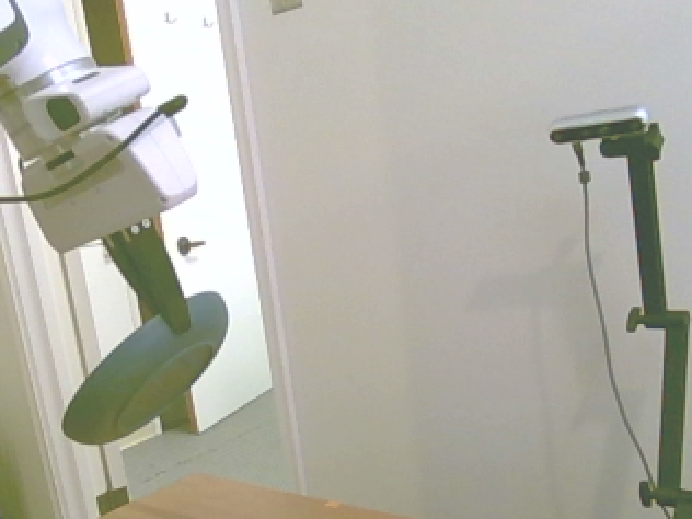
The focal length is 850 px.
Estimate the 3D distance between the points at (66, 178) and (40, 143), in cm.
5.3
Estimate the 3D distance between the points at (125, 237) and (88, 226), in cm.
3.8
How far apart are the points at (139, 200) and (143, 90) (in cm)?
7.9
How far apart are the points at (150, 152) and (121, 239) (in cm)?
10.7
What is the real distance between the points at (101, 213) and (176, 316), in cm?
10.4
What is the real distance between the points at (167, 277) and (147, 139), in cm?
13.2
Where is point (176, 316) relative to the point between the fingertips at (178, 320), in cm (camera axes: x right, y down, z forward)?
0.0, -0.3, -1.2
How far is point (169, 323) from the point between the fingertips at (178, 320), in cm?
1.3
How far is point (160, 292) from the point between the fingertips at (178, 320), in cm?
3.5
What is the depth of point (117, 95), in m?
0.614
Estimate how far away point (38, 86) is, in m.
0.630
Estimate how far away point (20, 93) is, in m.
0.632
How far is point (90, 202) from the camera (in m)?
0.688
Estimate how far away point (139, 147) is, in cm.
61.2
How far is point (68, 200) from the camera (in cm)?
70.7
